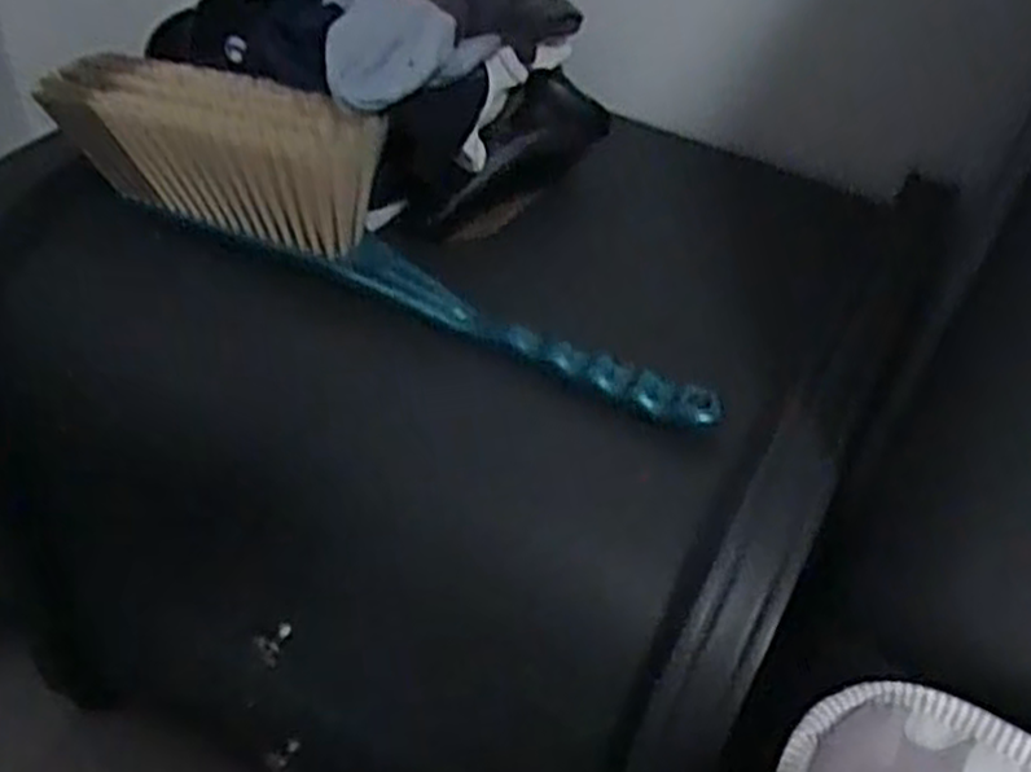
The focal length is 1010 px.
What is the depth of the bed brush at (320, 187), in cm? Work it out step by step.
Opposite edges: (47, 113), (719, 399)
True size across the view ≈ 37.7 cm
Size in pixels = sqrt((719 - 47)^2 + (399 - 113)^2) = 730 px
Depth = focal length * true size / size in pixels = 1010 * 37.7 / 730 = 52.2 cm
